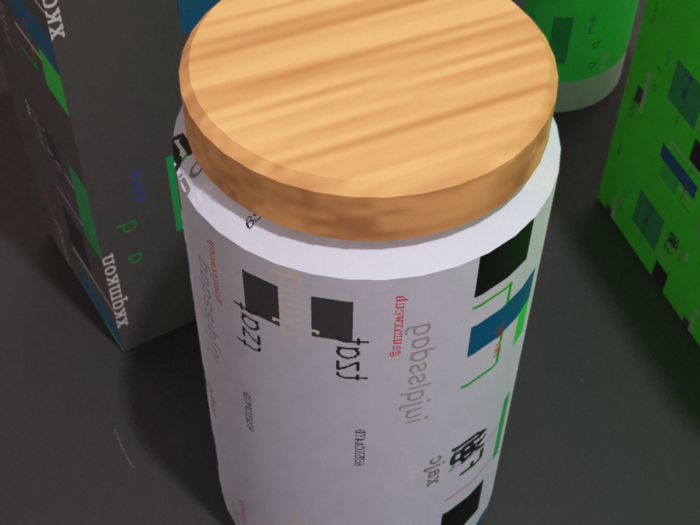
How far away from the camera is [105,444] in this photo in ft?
1.091

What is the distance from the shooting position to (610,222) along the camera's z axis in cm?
39.6

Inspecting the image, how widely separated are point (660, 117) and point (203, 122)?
0.192m

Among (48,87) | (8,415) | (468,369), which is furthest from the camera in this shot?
(8,415)

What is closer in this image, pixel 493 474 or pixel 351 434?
pixel 351 434

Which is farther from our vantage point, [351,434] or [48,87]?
[48,87]

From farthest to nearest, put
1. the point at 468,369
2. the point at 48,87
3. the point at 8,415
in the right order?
the point at 8,415 → the point at 48,87 → the point at 468,369

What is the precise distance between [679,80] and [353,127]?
0.167m

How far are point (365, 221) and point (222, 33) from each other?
52mm

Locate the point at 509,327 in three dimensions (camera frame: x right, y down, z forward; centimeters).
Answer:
(3.4, 1.4, 23.8)

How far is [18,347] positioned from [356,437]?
15.6cm

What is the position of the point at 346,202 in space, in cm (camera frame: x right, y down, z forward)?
(-0.1, -1.0, 19.3)

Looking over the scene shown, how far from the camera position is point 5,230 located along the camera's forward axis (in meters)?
0.390

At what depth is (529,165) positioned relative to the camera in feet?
0.680

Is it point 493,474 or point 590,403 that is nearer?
point 493,474

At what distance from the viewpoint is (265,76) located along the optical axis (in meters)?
0.210

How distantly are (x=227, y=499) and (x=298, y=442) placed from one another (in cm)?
6.7

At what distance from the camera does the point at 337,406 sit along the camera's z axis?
0.768ft

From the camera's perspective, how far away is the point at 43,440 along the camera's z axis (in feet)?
1.093

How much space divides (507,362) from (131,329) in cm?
14.3

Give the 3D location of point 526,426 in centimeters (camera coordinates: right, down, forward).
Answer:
(5.3, 5.0, 33.8)

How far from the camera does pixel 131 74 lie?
283 mm

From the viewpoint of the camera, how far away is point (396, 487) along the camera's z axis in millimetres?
260
